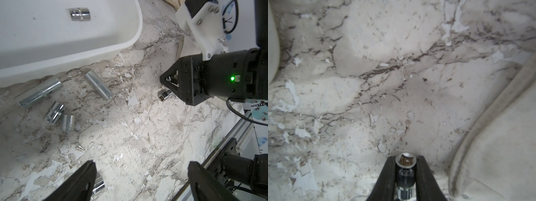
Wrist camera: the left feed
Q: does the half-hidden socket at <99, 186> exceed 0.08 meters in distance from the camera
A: Yes.
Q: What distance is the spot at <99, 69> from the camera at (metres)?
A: Approximately 0.196 meters.
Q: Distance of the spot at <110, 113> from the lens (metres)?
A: Approximately 0.196 meters.
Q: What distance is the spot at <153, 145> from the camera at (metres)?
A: Approximately 0.228 meters.
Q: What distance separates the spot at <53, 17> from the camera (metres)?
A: Approximately 0.170 meters.
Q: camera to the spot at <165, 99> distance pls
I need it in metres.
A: Approximately 0.245 meters.
